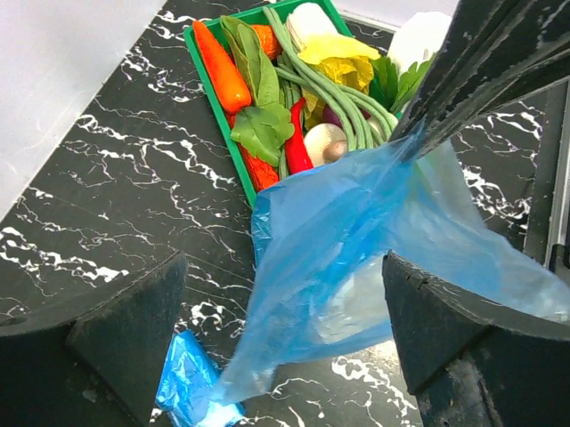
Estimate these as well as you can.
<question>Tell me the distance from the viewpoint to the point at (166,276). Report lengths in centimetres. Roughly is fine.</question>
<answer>I'd say 13 centimeters.</answer>
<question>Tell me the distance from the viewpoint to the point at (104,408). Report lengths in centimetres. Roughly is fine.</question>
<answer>I'd say 9 centimeters.</answer>
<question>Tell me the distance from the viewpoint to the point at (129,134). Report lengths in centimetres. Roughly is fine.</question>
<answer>I'd say 54 centimeters.</answer>
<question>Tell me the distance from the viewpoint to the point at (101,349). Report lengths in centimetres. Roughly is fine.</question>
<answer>I'd say 8 centimeters.</answer>
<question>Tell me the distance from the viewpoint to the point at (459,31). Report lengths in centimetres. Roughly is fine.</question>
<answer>I'd say 9 centimeters.</answer>
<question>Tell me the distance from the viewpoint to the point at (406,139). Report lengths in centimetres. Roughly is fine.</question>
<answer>I'd say 12 centimeters.</answer>
